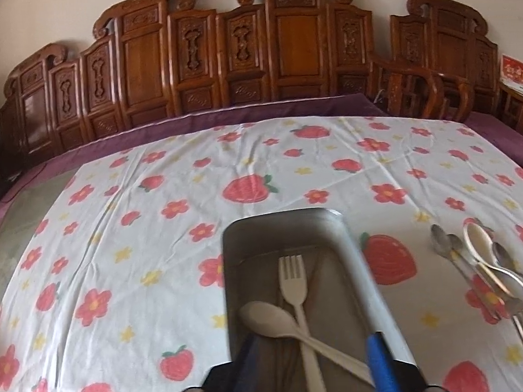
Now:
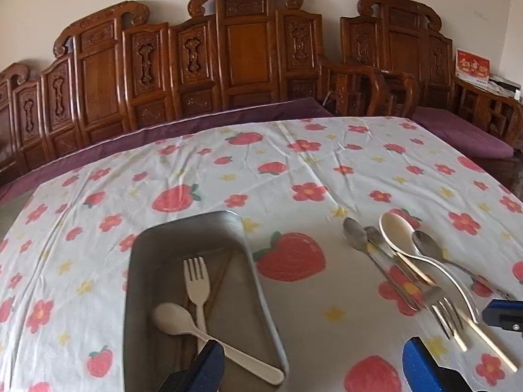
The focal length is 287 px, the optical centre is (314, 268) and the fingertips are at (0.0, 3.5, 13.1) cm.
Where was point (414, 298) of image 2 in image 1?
[495, 307]
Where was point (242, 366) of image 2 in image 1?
[348, 370]
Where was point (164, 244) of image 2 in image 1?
[251, 238]
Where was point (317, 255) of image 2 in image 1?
[407, 260]
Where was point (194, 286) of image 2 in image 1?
[290, 285]
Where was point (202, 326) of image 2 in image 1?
[304, 328]
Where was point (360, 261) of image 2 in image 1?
[446, 268]
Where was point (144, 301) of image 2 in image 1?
[230, 299]
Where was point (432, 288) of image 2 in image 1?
[511, 299]
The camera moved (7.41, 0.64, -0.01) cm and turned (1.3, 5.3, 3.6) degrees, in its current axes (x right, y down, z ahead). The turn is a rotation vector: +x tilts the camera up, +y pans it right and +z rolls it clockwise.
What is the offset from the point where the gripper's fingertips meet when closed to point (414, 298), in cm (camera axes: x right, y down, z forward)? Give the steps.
Match in image 1: (495, 307)
Lens distortion: too large to triangulate
Depth by eye ~ 29.2 cm
Right of the camera ~ 10.6 cm
Down from the camera ~ 3.2 cm
Offset = (right, down, depth) - fingertips = (10.6, 3.2, 29.2) - (0.0, 3.5, 13.1) = (10.6, -0.3, 16.1) cm
If I closed now, would that point be between the fingertips? no
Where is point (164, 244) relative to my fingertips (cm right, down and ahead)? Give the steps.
Match in image 1: (251, 238)
Lens distortion: too large to triangulate
Depth by eye ~ 29.0 cm
Right of the camera ~ -16.8 cm
Down from the camera ~ -2.7 cm
Offset = (right, down, depth) - fingertips = (-16.8, -2.7, 29.0) - (0.0, 3.5, 13.1) = (-16.8, -6.2, 15.9) cm
If I closed now, would that point be between the fingertips? no
